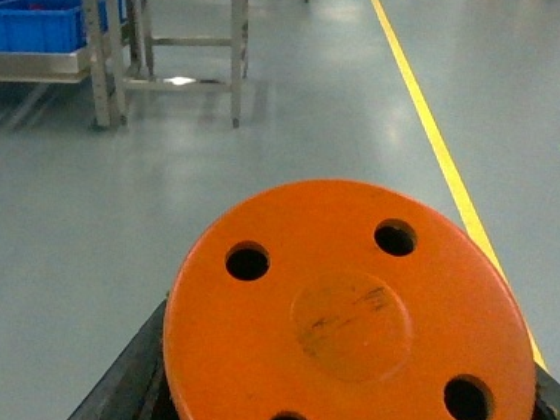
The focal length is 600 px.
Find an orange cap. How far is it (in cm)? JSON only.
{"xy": [346, 345], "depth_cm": 6.8}
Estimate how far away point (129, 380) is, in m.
0.071
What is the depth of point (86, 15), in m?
2.134
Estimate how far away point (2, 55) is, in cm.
209.9
